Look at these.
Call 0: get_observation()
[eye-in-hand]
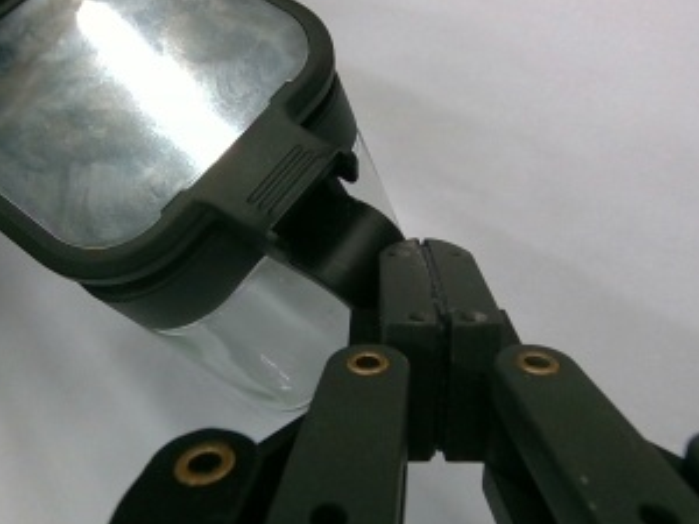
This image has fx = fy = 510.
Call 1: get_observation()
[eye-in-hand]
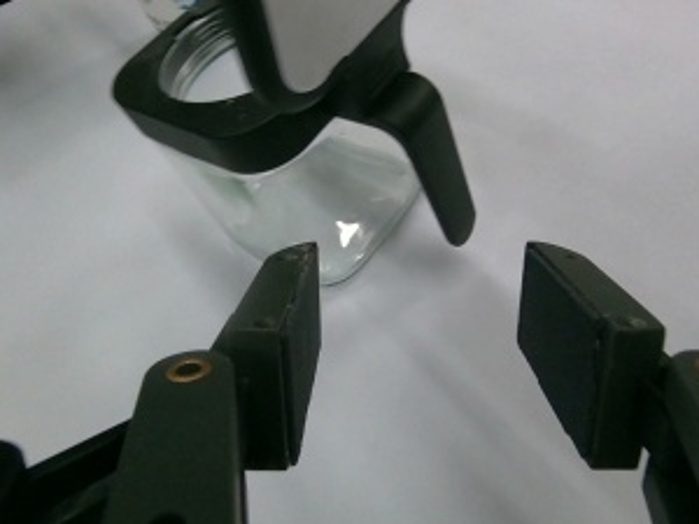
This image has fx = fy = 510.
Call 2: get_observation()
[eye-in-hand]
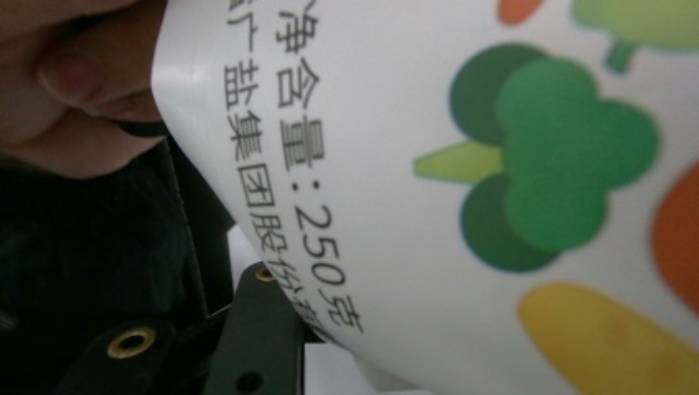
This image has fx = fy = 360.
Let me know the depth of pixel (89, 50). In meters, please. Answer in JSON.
{"value_m": 0.079}
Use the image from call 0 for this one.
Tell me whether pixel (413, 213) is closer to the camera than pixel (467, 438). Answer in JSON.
{"value": false}
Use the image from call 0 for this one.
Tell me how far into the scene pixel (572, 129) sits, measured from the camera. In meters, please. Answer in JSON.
{"value_m": 0.191}
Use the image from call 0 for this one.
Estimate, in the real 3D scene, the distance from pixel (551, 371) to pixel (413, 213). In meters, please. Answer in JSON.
{"value_m": 0.131}
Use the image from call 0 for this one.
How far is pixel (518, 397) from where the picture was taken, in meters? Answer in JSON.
{"value_m": 0.064}
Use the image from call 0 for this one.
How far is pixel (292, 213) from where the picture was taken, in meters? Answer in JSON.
{"value_m": 0.095}
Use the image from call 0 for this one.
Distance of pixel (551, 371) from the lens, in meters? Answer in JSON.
{"value_m": 0.068}
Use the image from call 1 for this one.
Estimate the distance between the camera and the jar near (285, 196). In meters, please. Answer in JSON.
{"value_m": 0.229}
